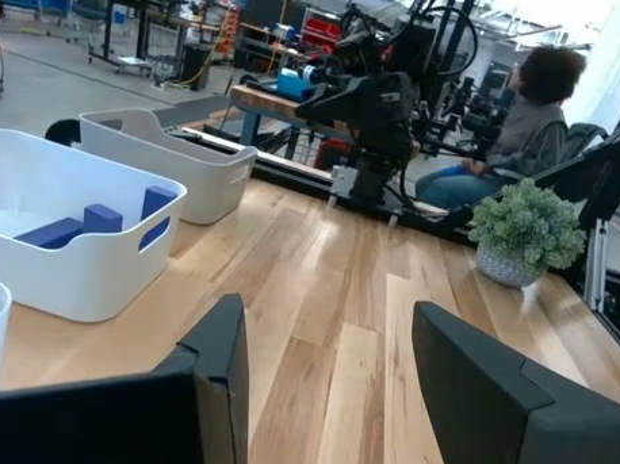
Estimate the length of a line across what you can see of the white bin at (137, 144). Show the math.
Actual size ≈ 20.0 cm
Edge pixels: (82, 135), (242, 192)
Size in pixels = √((242 − 82)² + (192 − 135)²) = 170 px
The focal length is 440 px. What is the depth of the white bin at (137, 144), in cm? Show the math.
Depth = focal length × actual size / size in pixels = 440 × 20.0 / 170 = 51.8 cm
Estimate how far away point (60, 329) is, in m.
0.318
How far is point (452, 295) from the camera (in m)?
0.562
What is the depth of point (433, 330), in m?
0.089
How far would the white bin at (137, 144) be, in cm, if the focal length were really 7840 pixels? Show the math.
Depth = focal length × actual size / size in pixels = 7840 × 20.0 / 170 = 922.4 cm
